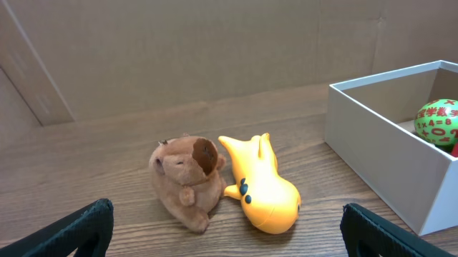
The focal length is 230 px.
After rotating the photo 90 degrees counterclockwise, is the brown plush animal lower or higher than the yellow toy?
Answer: lower
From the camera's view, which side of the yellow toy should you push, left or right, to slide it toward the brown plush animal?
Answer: right
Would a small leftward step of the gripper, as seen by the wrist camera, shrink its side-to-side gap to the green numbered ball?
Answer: no
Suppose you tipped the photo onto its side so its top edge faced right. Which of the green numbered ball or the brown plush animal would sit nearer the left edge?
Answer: the brown plush animal
